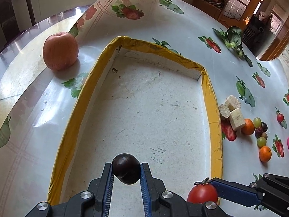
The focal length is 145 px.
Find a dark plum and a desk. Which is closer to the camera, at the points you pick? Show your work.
Dark plum: at (126, 168), depth ≈ 11.0 cm
Desk: at (22, 107), depth ≈ 17.8 cm
Comparison: 11.0 < 17.8
Answer: dark plum
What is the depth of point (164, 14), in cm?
31.8
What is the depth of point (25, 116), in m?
0.179
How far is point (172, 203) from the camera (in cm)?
7.0
